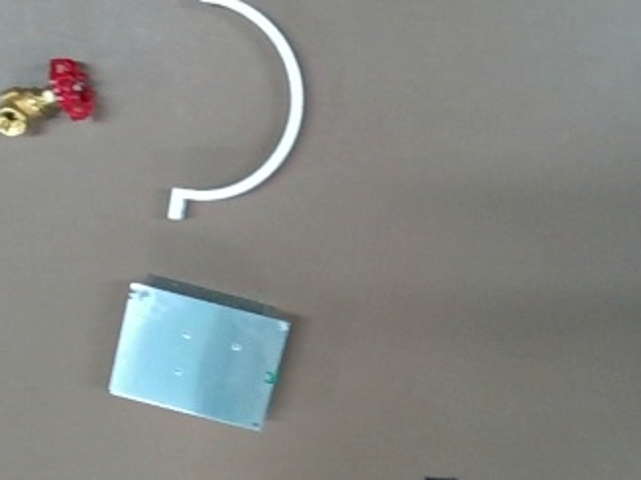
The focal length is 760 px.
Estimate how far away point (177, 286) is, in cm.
64.7
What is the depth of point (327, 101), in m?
0.61
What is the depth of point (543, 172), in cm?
61.3
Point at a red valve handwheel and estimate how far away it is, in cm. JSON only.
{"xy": [69, 81], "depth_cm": 58.0}
